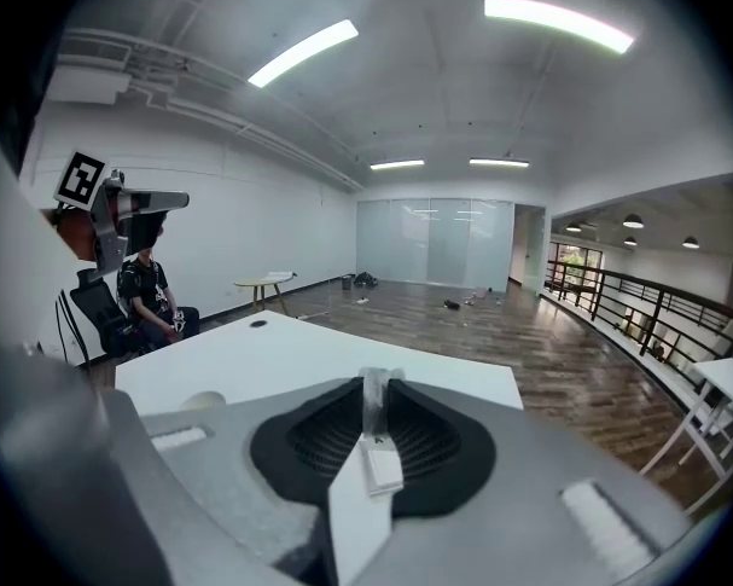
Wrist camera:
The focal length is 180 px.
Find any worktop. Give the pixel, then the depth in m.
(345, 357), 0.42 meters
